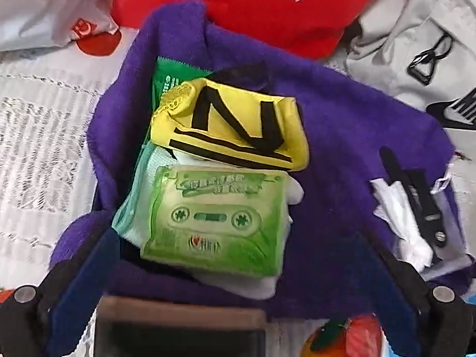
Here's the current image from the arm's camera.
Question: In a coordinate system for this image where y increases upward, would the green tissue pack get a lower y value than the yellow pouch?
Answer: yes

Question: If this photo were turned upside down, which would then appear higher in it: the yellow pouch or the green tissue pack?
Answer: the green tissue pack

